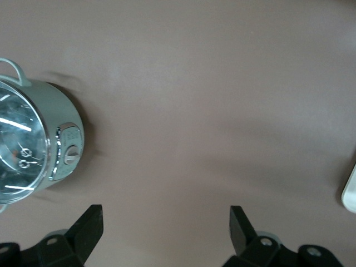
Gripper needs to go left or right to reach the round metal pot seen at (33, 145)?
left
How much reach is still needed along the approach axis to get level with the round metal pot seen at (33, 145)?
305 millimetres
